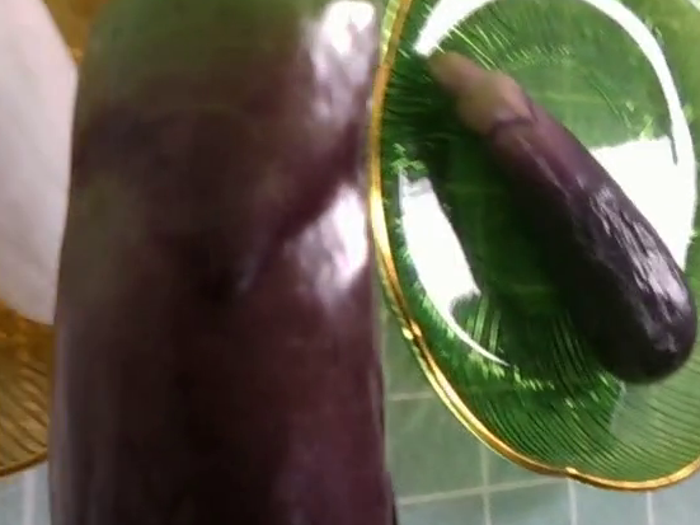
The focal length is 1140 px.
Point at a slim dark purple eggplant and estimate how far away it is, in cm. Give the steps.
Pixel: (612, 272)
Edges: (501, 73), (670, 374)
Size in pixels = √((670 - 501)² + (374 - 73)²) = 345 px
Actual size ≈ 13.4 cm
Distance = focal length · actual size / size in pixels = 1140 · 13.4 / 345 = 44.3 cm
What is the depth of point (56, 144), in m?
0.293
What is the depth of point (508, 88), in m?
0.407
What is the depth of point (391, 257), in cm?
40.2
